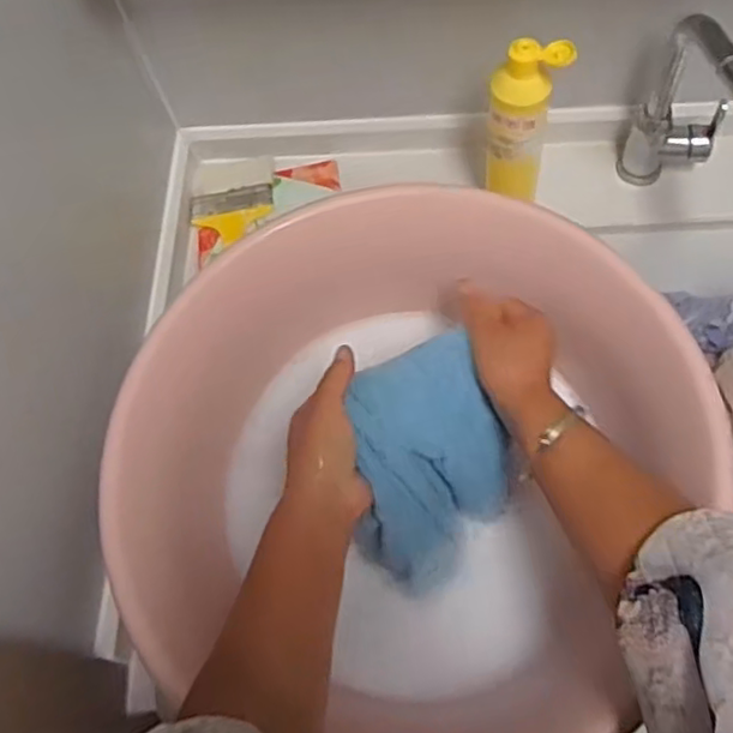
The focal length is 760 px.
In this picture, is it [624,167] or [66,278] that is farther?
[624,167]

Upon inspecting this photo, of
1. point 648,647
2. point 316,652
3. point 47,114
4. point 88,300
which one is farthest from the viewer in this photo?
point 88,300

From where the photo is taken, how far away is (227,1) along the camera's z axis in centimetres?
81.1

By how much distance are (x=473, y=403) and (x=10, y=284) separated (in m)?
0.341

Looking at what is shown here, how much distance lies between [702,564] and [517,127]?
0.422 meters

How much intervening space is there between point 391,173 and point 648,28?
1.006 ft

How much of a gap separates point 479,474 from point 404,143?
42.6cm

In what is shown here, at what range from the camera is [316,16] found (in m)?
0.821

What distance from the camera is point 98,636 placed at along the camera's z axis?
65.6 cm

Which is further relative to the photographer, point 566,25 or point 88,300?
point 566,25

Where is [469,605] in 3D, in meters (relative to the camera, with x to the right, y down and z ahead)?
(0.084, 0.191, 0.632)

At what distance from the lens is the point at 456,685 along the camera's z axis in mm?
625

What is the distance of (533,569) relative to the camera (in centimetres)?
63.3

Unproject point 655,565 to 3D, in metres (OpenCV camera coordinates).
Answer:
(0.151, 0.103, 0.402)

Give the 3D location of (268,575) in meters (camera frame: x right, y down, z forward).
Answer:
(-0.060, 0.127, 0.485)

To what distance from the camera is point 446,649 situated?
62.7 cm

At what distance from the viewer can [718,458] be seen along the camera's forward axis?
0.510 meters

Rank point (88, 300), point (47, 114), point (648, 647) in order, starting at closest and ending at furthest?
point (648, 647) < point (47, 114) < point (88, 300)

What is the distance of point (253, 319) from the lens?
0.631m

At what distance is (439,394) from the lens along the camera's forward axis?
57.9 cm

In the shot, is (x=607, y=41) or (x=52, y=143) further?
(x=607, y=41)

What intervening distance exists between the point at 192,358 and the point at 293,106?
40.7 cm

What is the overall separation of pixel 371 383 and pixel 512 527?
0.605 ft
